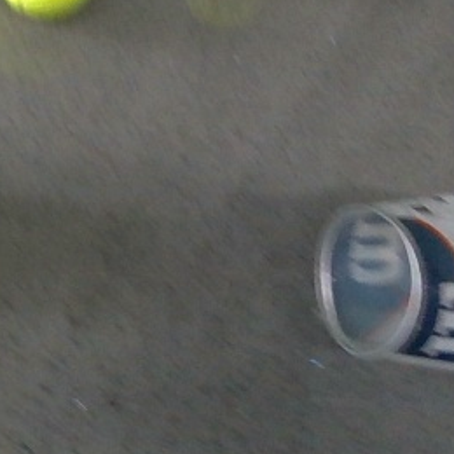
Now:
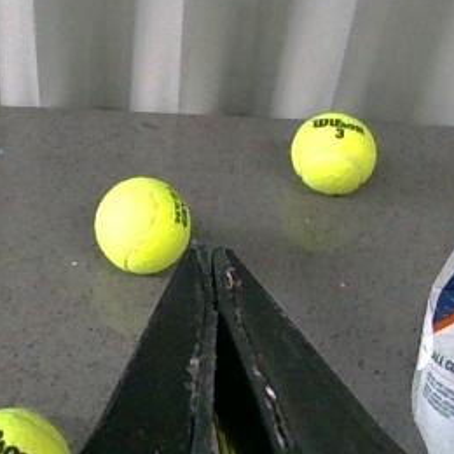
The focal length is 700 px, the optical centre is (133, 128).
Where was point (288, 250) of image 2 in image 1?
[189, 16]
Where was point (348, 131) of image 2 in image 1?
out of view
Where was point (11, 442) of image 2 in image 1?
out of view
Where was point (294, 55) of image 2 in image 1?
out of view
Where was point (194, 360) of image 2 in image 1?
on the gripper
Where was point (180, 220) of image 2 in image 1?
out of view
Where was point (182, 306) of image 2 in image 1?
on the gripper
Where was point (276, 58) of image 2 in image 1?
out of view
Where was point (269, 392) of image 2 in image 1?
on the gripper
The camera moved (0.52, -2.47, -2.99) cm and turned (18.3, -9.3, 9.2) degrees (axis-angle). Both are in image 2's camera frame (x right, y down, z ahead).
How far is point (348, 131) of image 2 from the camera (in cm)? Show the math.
Match in image 1: out of view, so can't triangulate
Depth: about 56.9 cm
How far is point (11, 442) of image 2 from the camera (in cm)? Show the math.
Match in image 1: out of view, so can't triangulate
Depth: about 30.9 cm
